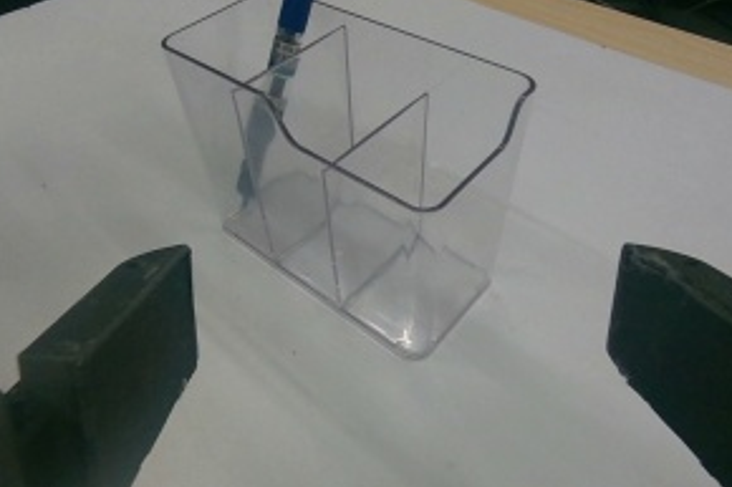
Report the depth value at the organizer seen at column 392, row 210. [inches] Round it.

7 in.

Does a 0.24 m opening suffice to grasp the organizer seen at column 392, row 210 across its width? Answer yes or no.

yes

